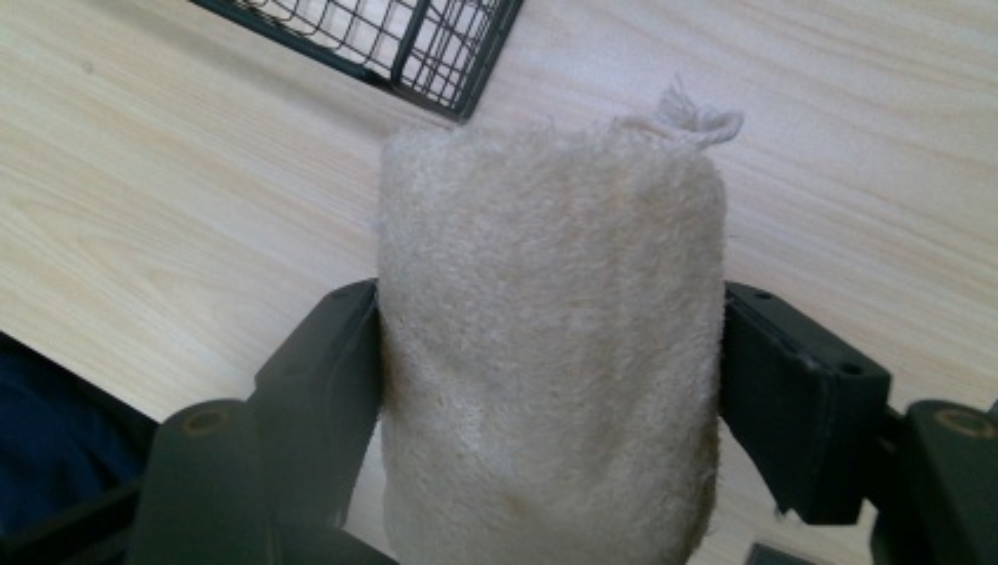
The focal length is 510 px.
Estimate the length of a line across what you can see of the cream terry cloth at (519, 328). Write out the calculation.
True size ≈ 5.5 cm
Edge pixels: (384, 328), (721, 328)
Size in pixels = 721 − 384 = 337 px
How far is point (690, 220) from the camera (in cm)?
7.5
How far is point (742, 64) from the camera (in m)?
0.181
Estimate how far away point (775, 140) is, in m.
0.183
